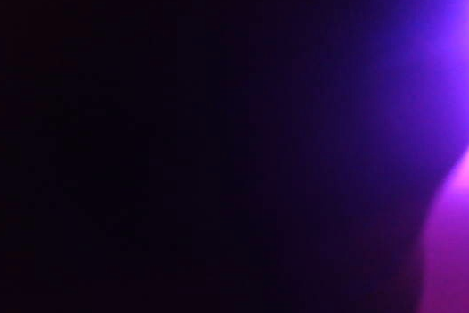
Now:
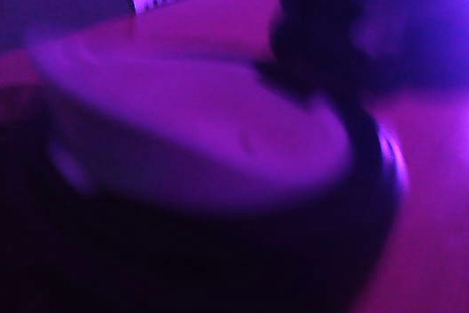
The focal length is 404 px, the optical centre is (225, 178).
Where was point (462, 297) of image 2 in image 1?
out of view
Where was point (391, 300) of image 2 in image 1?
out of view
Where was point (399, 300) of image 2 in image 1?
out of view
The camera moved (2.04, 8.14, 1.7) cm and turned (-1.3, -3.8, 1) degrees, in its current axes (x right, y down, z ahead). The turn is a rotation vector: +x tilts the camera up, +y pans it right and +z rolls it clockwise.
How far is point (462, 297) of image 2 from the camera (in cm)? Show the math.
In image 1: out of view, so can't triangulate
Depth ≈ 29.3 cm
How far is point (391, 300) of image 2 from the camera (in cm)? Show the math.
In image 1: out of view, so can't triangulate
Depth ≈ 28.8 cm
